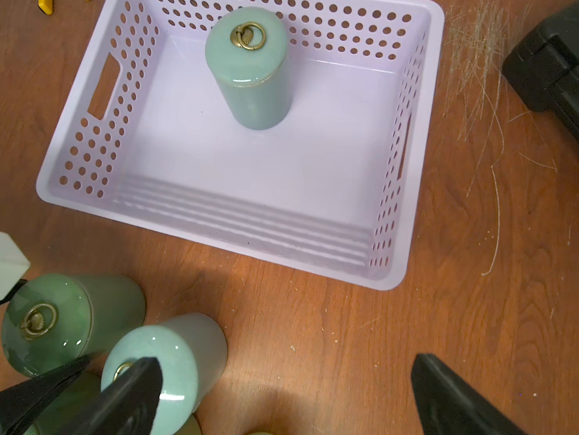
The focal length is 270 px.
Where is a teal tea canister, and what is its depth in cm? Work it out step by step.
Pixel: (247, 42)
Endpoints: (211, 71), (288, 66)
Size in pixels = √((288 − 211)² + (71 − 66)²) = 77 px
Actual size ≈ 7.1 cm
Distance from the camera = focal length × actual size / size in pixels = 270 × 7.1 / 77 = 24.9 cm
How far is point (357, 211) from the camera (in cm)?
29.6
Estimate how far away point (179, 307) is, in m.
0.297
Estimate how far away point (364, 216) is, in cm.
29.5
